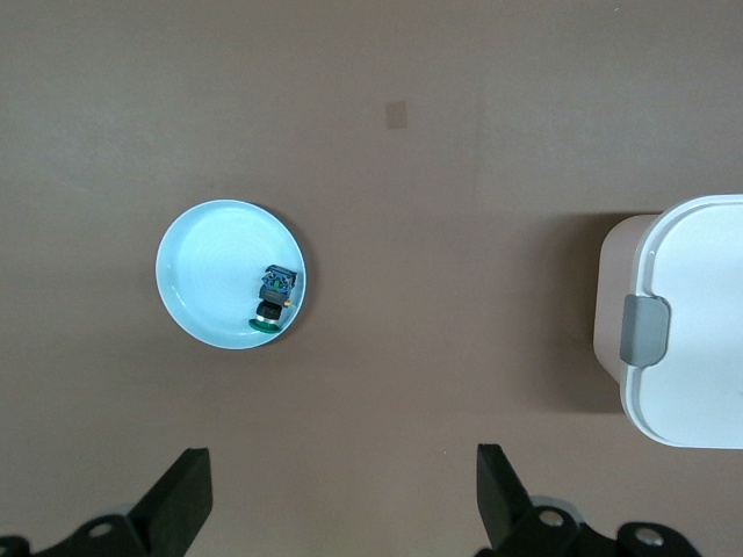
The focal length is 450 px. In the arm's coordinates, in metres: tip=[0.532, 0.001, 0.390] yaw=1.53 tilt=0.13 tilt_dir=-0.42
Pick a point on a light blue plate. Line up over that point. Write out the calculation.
Light blue plate: at (215, 254)
Spot straight below the gripper: (382, 267)
Offset right in the image ≈ -0.207 m
Offset up in the image ≈ 0.020 m
Image right, in the arm's axes = (cos(yaw), sin(yaw)) = (cos(1.53), sin(1.53)) = (0.041, 0.999)
Image up, in the arm's axes = (-sin(yaw), cos(yaw)) = (-0.999, 0.041)
Move = offset right * image right + offset up * image up = -0.207 * (0.041, 0.999) + 0.020 * (-0.999, 0.041) = (-0.028, -0.206) m
Goal = tip + move = (0.532, 0.001) + (-0.028, -0.206) = (0.504, -0.205) m
Distance to move = sqrt((-0.028)^2 + (-0.206)^2) = 0.208 m
Lined up to begin with (within 0.02 m)? 0.208 >= 0.02, so no
